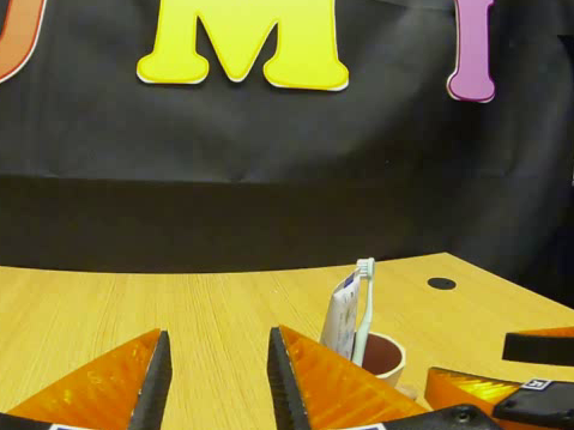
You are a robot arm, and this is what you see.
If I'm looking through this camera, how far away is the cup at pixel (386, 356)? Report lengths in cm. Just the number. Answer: 27.1
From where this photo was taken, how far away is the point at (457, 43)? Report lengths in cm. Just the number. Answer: 63.7
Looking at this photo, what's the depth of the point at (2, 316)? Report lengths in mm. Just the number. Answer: 376
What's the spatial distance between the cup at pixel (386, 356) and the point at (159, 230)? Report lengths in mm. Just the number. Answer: 419
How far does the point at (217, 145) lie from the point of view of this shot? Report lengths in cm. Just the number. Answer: 56.9
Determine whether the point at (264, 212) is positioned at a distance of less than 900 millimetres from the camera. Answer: yes
